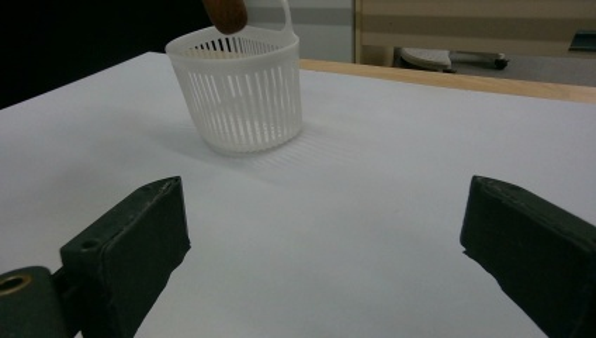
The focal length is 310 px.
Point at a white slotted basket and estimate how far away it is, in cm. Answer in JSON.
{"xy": [236, 68], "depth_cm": 24.2}
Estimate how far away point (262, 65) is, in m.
0.24
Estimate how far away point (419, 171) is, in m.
0.25
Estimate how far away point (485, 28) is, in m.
1.17
